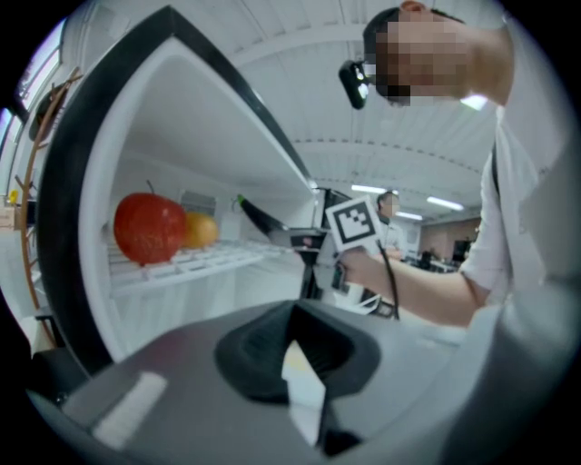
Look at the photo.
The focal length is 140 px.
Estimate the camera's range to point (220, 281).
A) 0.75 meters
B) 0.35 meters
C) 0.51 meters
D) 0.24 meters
B) 0.35 meters
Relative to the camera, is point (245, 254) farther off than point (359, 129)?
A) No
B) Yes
A) No
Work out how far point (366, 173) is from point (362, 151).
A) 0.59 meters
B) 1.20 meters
B) 1.20 meters
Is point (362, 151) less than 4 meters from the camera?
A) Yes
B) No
A) Yes
